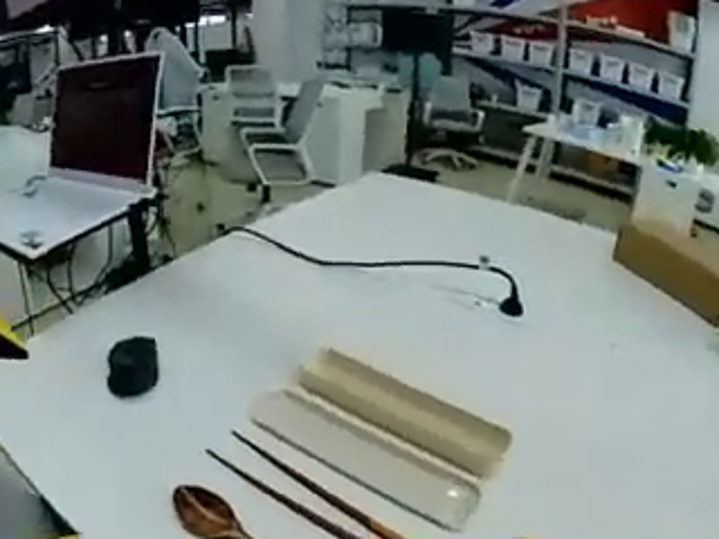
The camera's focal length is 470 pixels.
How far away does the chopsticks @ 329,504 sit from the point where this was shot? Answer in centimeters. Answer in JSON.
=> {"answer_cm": 37.4}
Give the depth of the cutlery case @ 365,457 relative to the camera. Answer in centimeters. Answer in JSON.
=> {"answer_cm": 42.1}
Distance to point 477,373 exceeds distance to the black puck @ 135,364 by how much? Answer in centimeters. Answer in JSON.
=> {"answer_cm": 8.1}
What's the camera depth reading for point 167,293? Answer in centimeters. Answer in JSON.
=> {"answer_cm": 68.5}
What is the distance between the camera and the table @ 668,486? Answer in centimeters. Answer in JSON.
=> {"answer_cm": 40.0}
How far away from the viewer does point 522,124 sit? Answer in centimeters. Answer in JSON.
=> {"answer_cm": 565.7}
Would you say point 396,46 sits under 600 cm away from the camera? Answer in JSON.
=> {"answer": true}
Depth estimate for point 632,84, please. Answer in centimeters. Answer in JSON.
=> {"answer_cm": 494.4}
